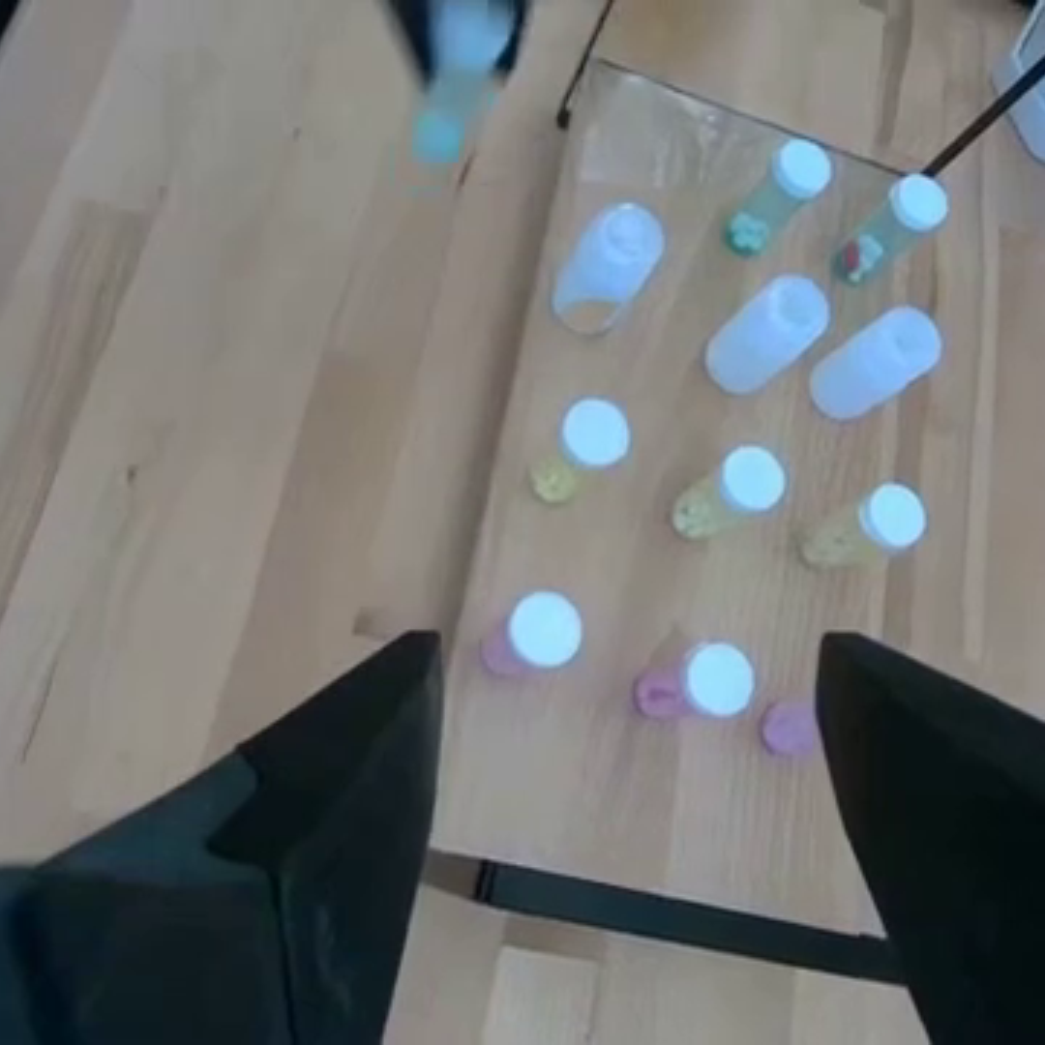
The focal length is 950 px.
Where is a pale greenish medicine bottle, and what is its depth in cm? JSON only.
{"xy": [796, 178], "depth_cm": 42.8}
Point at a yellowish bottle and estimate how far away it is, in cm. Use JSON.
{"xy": [738, 492], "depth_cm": 37.3}
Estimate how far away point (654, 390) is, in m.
0.447
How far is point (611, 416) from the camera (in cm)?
36.8
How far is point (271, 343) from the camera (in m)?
0.450
